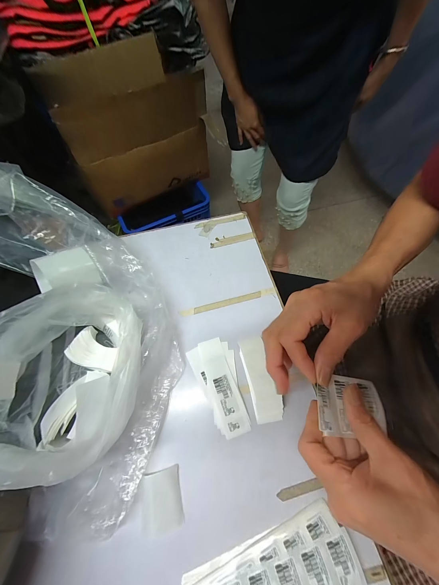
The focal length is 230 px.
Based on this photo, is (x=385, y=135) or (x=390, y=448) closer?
(x=390, y=448)

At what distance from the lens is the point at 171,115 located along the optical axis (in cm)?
87.3

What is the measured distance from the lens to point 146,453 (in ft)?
0.794

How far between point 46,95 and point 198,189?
0.649m

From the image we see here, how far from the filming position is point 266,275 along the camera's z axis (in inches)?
13.67

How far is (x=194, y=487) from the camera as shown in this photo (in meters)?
0.238

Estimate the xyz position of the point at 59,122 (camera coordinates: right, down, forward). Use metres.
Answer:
(-0.474, -0.503, 0.672)

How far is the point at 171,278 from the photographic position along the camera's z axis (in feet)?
1.136

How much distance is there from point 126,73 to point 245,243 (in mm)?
937

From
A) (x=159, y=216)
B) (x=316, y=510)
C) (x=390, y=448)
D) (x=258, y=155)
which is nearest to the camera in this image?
(x=390, y=448)

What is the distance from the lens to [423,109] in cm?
107.3

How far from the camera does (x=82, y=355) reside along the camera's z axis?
0.250 m

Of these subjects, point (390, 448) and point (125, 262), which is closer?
point (390, 448)

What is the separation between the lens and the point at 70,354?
0.245 meters

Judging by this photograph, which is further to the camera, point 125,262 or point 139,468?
point 125,262

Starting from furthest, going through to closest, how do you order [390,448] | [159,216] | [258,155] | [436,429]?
[159,216], [258,155], [436,429], [390,448]

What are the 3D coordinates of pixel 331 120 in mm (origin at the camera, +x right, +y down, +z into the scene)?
(306, -471, 623)

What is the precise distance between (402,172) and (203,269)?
1.499 metres

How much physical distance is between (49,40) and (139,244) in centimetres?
116.6

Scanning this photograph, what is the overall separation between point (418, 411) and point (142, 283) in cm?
38.9

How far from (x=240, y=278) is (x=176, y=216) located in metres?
0.763

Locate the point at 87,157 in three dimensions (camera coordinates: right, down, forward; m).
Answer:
(-0.456, -0.467, 0.784)

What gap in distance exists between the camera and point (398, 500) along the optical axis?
0.146 metres
